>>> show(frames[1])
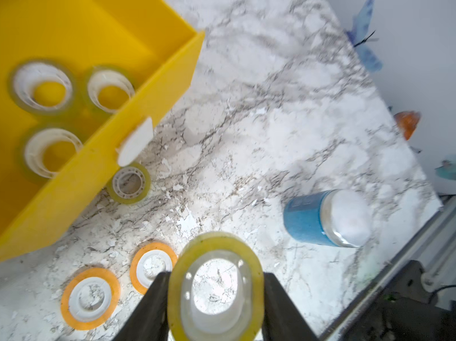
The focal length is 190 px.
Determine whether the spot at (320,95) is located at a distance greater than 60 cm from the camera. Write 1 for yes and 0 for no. 0
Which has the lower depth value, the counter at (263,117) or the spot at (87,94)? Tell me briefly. The nearer one is the spot at (87,94).
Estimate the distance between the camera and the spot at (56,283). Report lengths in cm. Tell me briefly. It's roughly 18.3 cm from the lens.
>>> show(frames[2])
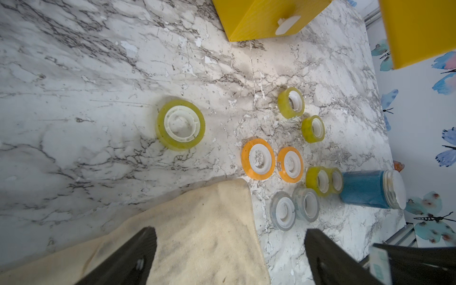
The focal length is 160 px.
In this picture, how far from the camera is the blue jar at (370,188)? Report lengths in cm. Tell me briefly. 27.9 cm or so.
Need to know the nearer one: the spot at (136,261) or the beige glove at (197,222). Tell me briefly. the spot at (136,261)
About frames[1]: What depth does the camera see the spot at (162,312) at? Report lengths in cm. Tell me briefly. The camera is 7.4 cm from the spot at (162,312).
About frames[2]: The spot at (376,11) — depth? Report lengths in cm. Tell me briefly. About 60.2 cm.
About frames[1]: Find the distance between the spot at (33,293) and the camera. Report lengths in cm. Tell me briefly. It's 17.5 cm away.
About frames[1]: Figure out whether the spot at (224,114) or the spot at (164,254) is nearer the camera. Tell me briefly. The nearer one is the spot at (164,254).
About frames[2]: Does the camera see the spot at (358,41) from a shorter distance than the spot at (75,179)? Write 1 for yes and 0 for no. 0
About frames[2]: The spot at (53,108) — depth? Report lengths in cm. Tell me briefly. Somewhere near 12.8 cm.
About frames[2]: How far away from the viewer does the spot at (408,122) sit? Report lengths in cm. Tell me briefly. I'd say 54.4 cm.
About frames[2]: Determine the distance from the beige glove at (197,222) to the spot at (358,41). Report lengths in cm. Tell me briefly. Just about 72.0 cm.
